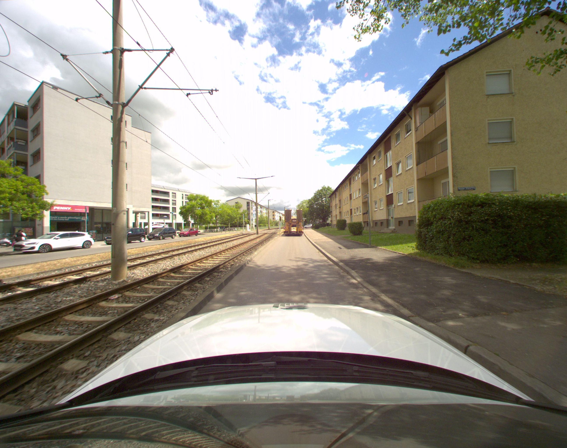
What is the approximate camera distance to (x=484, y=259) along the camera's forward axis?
6.08 meters

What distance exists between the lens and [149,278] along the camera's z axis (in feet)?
21.1

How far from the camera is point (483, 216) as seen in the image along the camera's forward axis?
19.9 feet

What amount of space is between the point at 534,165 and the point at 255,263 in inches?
639

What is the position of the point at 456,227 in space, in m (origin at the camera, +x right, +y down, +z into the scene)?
(5.10, 0.15, 6.39)

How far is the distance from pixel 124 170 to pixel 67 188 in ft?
82.4

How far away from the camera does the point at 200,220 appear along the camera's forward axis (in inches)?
1609

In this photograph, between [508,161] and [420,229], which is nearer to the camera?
[420,229]

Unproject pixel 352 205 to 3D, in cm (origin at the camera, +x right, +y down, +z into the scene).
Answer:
(1158, -304, 3752)

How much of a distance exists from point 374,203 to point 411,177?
30.5ft

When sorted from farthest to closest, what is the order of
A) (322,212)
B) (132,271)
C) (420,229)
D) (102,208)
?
(322,212) > (102,208) > (420,229) > (132,271)

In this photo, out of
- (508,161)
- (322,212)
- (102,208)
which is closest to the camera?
(508,161)

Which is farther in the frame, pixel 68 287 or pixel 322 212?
pixel 322 212

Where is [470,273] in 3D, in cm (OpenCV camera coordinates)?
(459, 125, 531)

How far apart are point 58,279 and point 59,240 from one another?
13226 millimetres

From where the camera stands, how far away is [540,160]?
1185cm

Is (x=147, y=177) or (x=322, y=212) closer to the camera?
(x=147, y=177)

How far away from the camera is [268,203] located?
66.8 m

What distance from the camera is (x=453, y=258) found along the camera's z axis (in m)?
6.31

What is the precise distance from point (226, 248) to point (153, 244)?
8.03 metres

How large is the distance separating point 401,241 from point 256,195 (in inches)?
1120

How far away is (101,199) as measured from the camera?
1009 inches

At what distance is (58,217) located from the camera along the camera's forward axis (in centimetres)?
2439
